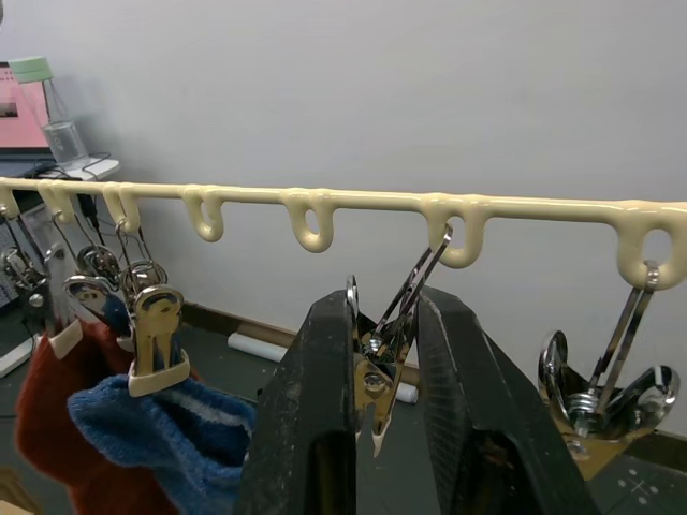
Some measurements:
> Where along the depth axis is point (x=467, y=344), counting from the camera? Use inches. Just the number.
3.0
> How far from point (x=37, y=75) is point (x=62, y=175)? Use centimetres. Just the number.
22.2
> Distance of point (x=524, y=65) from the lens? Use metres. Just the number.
0.644
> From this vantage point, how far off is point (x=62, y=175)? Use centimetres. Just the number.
90.8
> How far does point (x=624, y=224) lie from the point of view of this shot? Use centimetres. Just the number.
10.4
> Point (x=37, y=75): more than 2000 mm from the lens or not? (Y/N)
N
